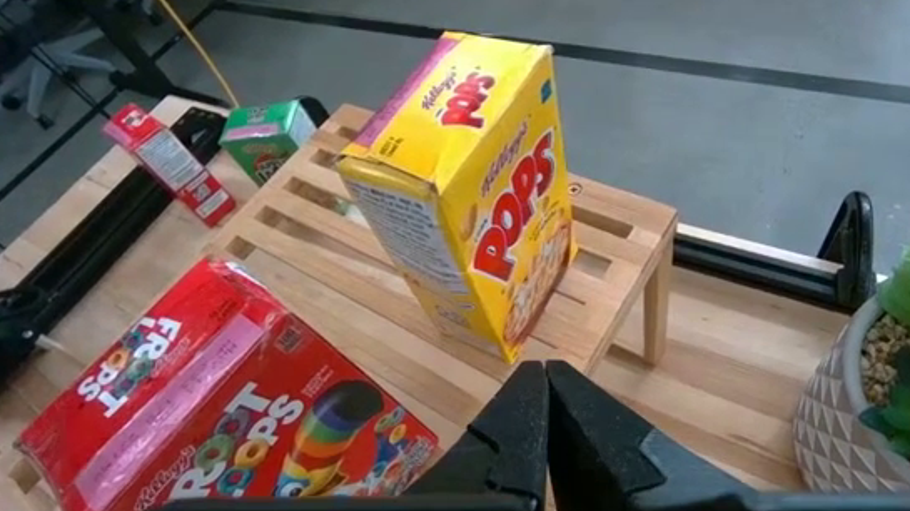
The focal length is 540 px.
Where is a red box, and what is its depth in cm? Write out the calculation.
Position in the image: (132, 129)
Edge pixels: (157, 179), (186, 147)
Apparent size = sqrt((186 - 157)^2 + (179 - 147)^2) = 43 px
Physical size ≈ 4.4 cm
Depth = focal length * physical size / apparent size = 540 * 4.4 / 43 = 55.3 cm
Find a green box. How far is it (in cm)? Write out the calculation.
Position in the image: (266, 131)
Edge pixels: (235, 159), (294, 100)
Apparent size = sqrt((294 - 235)^2 + (159 - 100)^2) = 83 px
Physical size ≈ 8.0 cm
Depth = focal length * physical size / apparent size = 540 * 8.0 / 83 = 52.0 cm
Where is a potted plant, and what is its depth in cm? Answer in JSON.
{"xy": [909, 413], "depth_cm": 23.7}
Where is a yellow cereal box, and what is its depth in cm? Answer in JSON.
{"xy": [451, 164], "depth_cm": 15.9}
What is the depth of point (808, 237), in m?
1.368
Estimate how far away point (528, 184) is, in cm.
20.7
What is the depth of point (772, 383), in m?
0.386
